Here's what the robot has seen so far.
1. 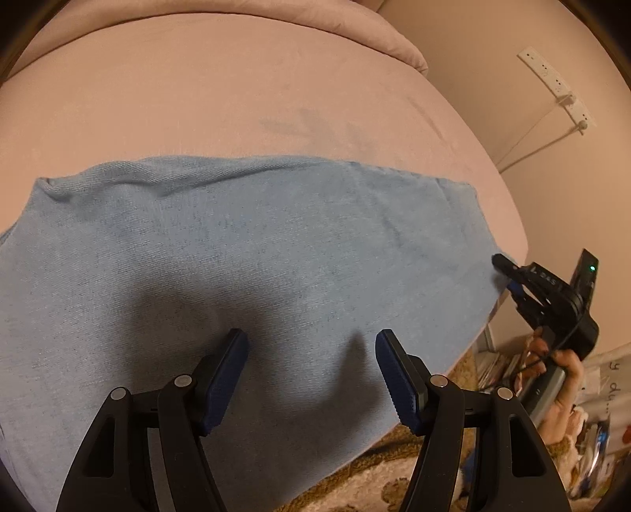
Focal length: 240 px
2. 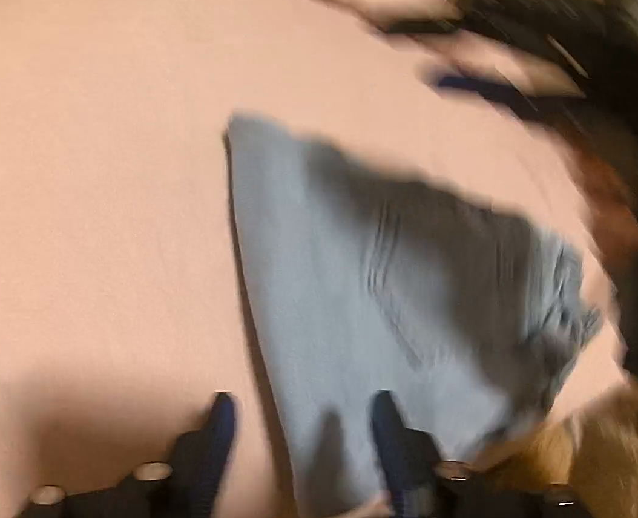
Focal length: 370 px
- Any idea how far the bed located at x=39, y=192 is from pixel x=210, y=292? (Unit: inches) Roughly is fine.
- Roughly 4 inches.
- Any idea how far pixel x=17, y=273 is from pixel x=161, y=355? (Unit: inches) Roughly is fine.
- Roughly 3 inches.
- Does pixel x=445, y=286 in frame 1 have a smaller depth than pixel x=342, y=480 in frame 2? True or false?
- False.
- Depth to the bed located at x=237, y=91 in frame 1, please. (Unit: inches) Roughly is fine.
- Roughly 6 inches.
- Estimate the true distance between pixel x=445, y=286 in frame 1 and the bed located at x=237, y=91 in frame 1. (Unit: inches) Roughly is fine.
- Roughly 9 inches.
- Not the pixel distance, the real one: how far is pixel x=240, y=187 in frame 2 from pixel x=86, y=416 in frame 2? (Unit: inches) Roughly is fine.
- Roughly 5 inches.
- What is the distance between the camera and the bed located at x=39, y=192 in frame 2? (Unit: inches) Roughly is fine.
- Roughly 6 inches.
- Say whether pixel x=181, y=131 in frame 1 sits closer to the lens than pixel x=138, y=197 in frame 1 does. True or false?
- False.
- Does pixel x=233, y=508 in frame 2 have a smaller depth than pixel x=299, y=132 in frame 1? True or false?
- True.
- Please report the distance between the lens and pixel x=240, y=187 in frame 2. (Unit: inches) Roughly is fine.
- Roughly 7 inches.
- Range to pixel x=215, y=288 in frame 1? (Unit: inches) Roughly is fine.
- Roughly 4 inches.
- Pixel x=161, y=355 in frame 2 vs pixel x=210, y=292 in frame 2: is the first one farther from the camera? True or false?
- False.
